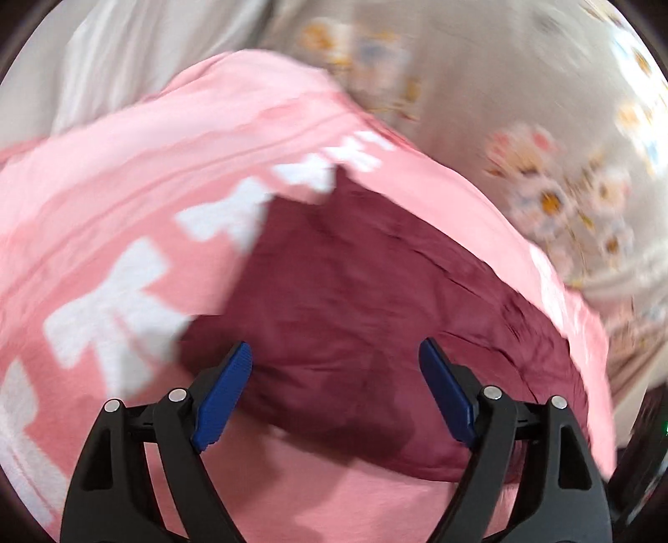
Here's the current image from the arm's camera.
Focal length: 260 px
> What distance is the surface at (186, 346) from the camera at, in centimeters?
I'd estimate 14.6 centimeters.
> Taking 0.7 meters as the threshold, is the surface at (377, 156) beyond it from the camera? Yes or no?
No.
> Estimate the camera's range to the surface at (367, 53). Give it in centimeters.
Around 45.7 centimeters.
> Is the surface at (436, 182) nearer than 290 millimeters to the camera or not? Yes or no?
No.
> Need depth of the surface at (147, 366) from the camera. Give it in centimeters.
Roughly 13.4 centimeters from the viewpoint.
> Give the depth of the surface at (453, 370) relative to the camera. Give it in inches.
3.3 inches from the camera.
